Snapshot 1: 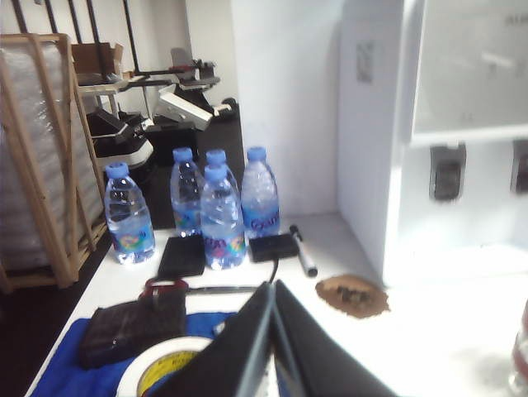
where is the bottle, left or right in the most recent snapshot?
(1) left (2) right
1
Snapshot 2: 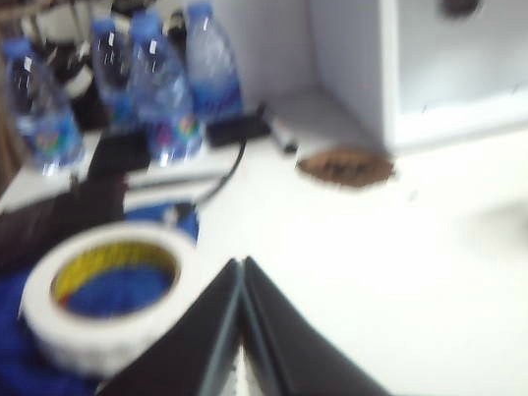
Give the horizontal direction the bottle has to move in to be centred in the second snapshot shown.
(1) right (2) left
1
